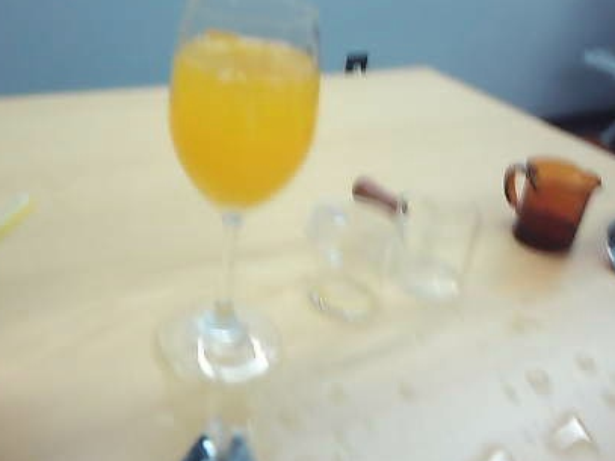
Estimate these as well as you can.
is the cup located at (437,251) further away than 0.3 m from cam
yes
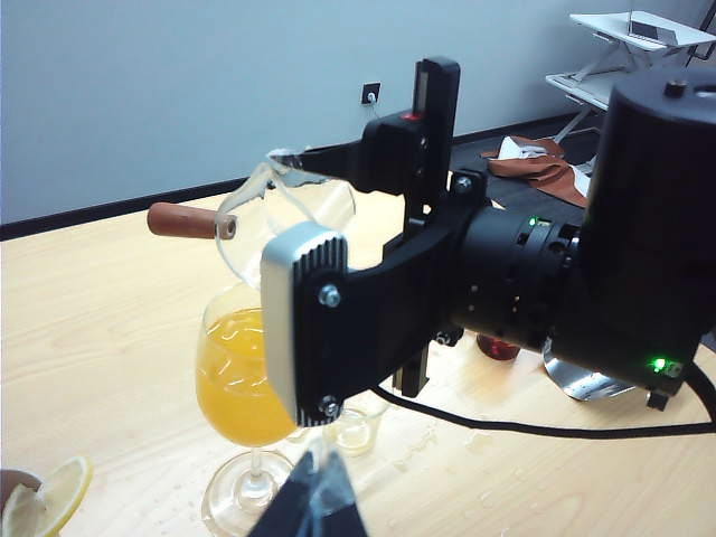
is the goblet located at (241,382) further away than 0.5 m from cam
no
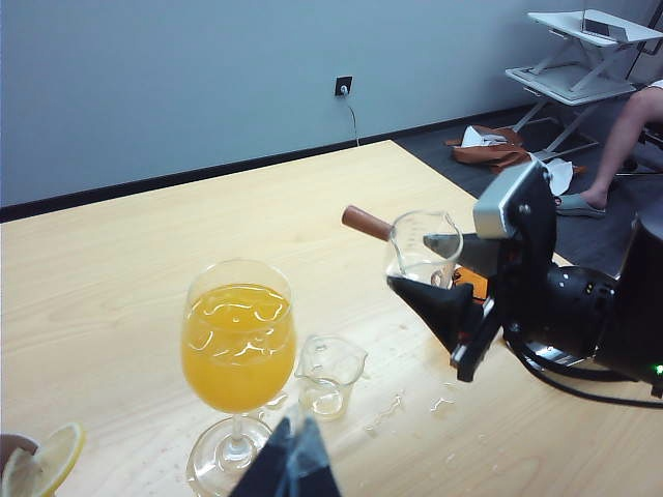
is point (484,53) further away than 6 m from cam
no
